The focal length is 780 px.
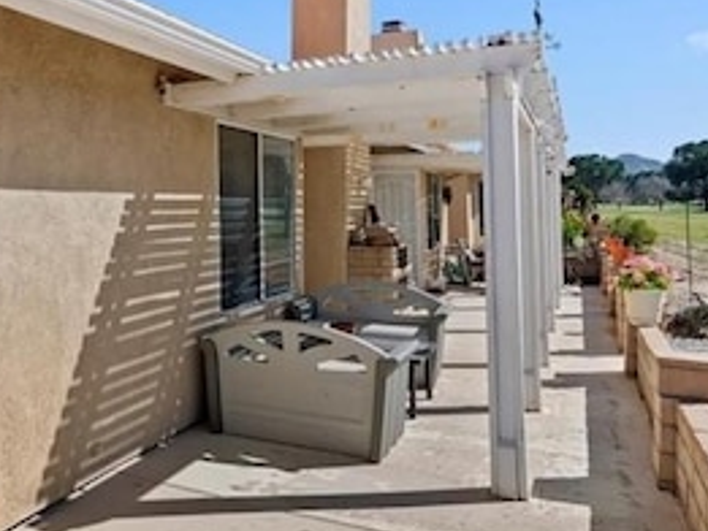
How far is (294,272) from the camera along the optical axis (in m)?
11.0

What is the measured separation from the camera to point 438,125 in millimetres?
11140

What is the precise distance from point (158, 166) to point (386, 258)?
6.14 metres

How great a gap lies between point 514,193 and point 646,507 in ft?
8.47

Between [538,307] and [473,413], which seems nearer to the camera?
[473,413]

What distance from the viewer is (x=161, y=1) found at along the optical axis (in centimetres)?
584

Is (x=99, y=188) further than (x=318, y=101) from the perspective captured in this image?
No

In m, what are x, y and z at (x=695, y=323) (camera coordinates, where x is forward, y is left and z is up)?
(12.82, -4.73, -0.80)

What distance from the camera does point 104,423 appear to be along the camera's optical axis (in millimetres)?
6439

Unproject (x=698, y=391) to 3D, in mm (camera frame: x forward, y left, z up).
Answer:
(7020, -2597, -974)

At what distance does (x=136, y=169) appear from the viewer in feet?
22.2

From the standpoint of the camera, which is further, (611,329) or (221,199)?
(611,329)

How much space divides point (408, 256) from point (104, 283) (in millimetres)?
11504

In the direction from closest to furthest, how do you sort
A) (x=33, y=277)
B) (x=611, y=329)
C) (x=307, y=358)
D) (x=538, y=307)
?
(x=33, y=277), (x=307, y=358), (x=538, y=307), (x=611, y=329)

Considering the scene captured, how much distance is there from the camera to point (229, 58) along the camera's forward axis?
679 cm

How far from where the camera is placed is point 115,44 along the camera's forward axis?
5758mm

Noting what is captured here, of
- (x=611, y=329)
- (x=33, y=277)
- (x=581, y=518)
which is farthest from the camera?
(x=611, y=329)

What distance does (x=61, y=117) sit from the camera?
5646 mm

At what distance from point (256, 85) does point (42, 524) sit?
422 cm

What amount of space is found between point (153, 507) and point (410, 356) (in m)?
3.52

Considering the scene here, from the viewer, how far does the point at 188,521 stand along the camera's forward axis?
5705 millimetres

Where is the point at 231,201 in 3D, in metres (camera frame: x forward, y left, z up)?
(8.94, 1.44, 0.74)

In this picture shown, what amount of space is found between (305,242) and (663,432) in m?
6.03
